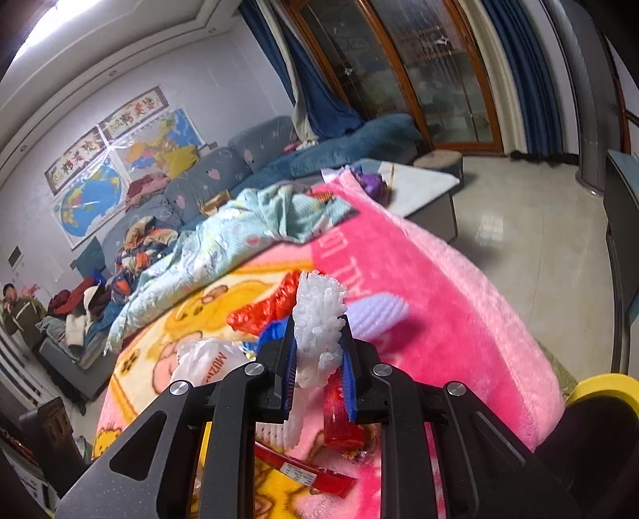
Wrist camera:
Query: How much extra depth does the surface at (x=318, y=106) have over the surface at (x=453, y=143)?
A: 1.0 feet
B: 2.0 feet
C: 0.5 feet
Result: A
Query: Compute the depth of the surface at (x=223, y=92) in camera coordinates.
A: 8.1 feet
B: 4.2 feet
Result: A
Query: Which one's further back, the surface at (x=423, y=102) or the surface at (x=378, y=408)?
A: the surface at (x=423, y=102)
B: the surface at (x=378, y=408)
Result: A
